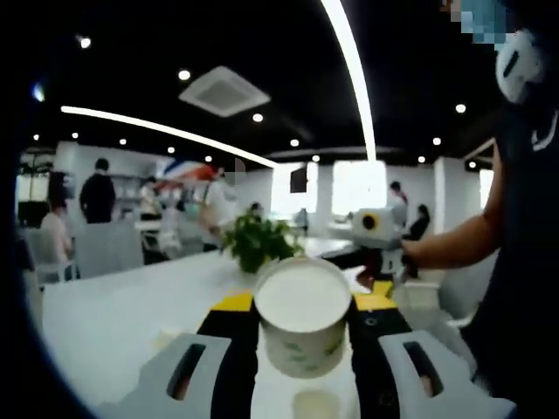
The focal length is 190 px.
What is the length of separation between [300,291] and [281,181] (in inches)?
233.45

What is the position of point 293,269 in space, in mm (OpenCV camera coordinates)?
(-3, 33, 109)

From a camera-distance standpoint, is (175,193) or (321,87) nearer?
(321,87)

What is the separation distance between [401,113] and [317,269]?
356.0 centimetres

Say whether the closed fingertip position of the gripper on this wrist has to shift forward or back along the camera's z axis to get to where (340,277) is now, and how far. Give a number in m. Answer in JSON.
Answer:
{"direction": "back", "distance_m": 0.022}

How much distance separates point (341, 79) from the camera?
6.465 feet

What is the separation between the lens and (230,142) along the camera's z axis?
4.516m

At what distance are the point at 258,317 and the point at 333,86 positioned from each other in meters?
2.825

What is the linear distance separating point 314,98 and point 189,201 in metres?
3.780

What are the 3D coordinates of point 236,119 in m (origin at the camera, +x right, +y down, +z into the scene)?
(-1.282, -1.970, 3.330)

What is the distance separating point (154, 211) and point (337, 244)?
3.525 m

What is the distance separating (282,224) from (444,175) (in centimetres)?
482.8

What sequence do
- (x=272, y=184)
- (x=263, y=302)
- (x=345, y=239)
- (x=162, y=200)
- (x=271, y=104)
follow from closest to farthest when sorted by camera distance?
(x=263, y=302) → (x=271, y=104) → (x=345, y=239) → (x=162, y=200) → (x=272, y=184)

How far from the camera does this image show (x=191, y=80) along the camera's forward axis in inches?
59.39

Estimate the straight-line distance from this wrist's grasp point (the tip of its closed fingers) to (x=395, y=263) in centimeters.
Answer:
17.4

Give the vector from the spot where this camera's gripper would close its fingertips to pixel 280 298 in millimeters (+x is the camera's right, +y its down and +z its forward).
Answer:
(-7, -6, -33)

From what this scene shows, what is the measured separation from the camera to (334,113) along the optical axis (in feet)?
9.677

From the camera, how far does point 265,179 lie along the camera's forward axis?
19.340ft

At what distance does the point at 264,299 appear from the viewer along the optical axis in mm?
91

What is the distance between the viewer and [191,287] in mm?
663

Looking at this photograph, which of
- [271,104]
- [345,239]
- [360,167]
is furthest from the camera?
[360,167]

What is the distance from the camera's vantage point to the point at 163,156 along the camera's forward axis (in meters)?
3.919

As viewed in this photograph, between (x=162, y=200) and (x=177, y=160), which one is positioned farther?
(x=177, y=160)

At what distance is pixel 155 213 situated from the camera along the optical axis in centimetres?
297.0

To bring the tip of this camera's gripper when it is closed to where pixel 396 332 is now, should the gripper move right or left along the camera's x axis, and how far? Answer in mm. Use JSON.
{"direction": "right", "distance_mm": 43}

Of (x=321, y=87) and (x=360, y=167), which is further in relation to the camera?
(x=360, y=167)

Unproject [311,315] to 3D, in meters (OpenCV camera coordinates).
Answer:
(0.006, 0.049, 0.081)
